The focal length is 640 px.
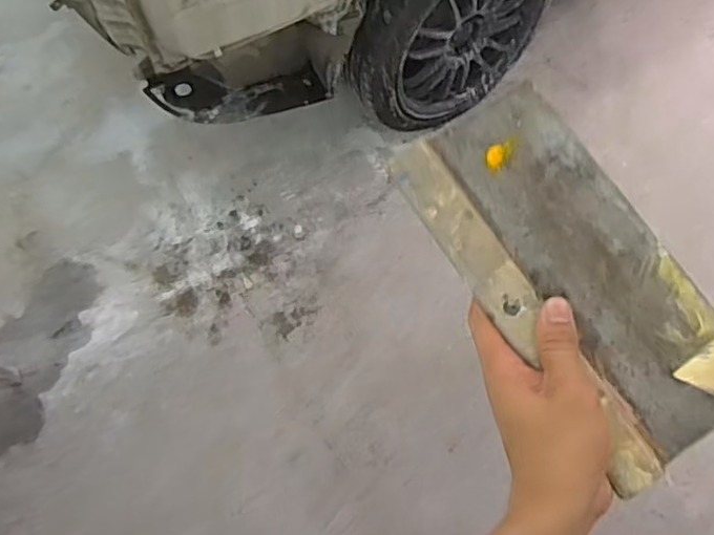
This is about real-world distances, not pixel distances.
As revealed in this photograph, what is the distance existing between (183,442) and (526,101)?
1382 mm

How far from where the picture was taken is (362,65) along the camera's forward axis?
60.80 inches

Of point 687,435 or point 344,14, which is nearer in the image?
point 687,435

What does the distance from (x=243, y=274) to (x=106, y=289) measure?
36.0 centimetres

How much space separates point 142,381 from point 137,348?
8.6cm

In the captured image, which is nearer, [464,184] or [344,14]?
[464,184]

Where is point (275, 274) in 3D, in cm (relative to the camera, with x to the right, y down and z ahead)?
(-21.5, 1.8, 171.8)

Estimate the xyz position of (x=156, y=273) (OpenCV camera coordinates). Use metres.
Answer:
(-0.530, 0.015, 1.734)

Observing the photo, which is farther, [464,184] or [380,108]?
[380,108]

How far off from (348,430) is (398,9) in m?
0.977

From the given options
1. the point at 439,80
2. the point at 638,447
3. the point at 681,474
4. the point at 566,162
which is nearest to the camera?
the point at 638,447

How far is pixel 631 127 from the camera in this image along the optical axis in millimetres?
1867

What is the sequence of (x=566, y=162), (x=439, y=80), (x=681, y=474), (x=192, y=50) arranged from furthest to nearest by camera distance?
(x=439, y=80), (x=681, y=474), (x=192, y=50), (x=566, y=162)

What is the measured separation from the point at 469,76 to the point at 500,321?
5.129 ft

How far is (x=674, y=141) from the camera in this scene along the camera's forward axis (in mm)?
1859

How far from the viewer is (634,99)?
1.909m

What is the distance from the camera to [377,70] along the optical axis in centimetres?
152.9

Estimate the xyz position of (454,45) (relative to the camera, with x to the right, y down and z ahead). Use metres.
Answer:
(0.253, -0.578, 1.657)

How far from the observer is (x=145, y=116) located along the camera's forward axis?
190.8 centimetres

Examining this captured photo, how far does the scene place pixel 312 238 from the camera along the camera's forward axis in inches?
69.35

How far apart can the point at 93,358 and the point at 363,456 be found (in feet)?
2.369

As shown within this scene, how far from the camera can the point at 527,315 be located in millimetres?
384

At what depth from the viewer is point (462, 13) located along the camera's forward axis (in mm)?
1548
